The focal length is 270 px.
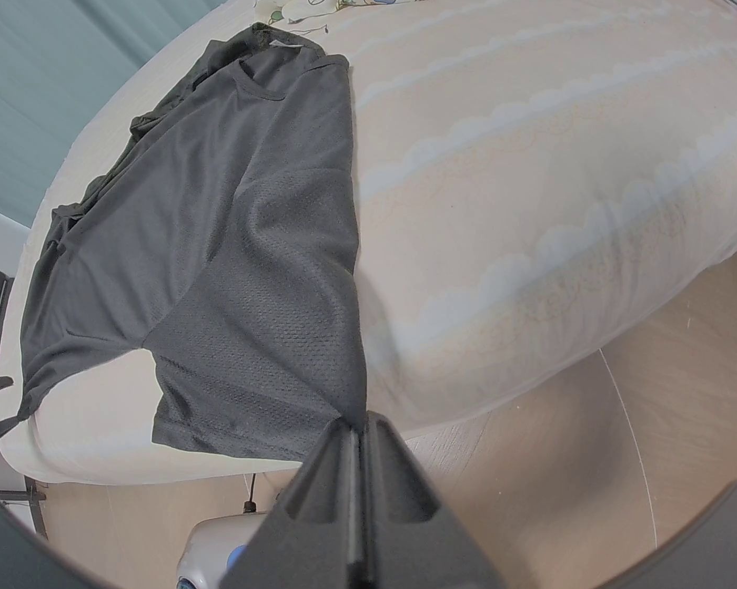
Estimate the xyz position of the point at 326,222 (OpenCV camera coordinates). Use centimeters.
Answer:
(-1.9, -3.3, 12.2)

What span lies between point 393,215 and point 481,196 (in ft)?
0.143

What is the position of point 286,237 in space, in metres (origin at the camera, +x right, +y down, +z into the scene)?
(-0.036, -0.025, 0.115)

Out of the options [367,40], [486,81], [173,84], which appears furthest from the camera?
[173,84]

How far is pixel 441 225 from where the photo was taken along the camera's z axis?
0.123m

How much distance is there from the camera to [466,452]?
0.440 metres

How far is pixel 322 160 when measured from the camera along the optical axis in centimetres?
13.5

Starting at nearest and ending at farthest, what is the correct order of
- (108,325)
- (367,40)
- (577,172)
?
1. (577,172)
2. (108,325)
3. (367,40)

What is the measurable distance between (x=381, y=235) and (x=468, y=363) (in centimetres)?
7.0

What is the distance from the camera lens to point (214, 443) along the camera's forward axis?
0.120 meters

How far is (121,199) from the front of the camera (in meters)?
0.209

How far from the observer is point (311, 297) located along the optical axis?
108 mm

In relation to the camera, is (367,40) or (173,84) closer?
(367,40)

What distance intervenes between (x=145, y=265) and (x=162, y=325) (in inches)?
2.58

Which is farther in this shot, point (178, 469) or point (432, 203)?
point (178, 469)

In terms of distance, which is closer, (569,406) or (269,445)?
(269,445)

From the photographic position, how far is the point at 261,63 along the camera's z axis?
8.29 inches

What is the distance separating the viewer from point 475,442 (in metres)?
0.442

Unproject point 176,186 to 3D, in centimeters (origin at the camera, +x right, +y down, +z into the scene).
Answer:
(-16.4, -9.0, 18.9)

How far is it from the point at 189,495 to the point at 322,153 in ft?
2.792

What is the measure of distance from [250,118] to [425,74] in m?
0.142

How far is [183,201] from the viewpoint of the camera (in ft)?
0.592

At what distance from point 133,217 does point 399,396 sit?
0.273 meters
